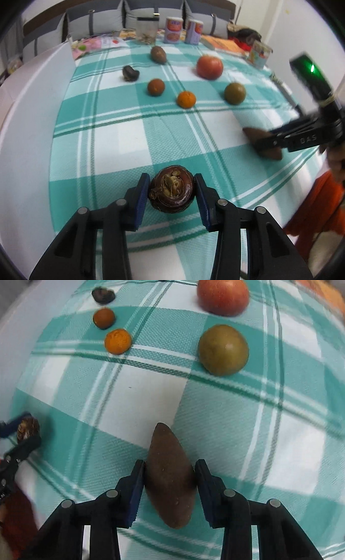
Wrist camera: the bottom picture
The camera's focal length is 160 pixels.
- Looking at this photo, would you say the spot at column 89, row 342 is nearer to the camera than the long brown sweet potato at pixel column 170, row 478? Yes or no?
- no
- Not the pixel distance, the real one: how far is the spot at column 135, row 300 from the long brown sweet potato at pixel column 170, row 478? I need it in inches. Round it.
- Somewhere around 10 in.
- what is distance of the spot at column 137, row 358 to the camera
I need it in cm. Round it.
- 16 cm, roughly.
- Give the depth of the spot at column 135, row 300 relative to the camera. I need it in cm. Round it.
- 19 cm or so.
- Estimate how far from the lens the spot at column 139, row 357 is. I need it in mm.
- Its depth is about 161 mm.
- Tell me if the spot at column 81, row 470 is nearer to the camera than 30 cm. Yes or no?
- yes
